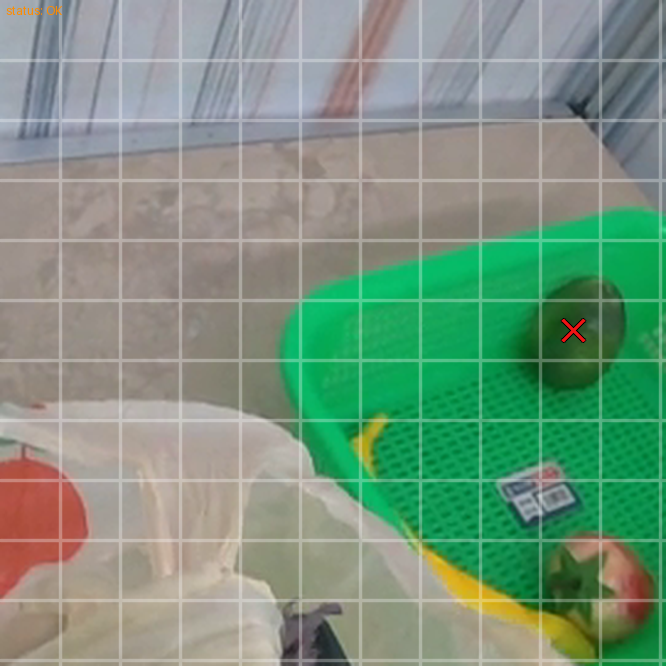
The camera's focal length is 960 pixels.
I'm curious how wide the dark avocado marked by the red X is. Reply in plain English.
I'd put it at 81mm.
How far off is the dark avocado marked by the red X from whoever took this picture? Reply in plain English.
630mm.
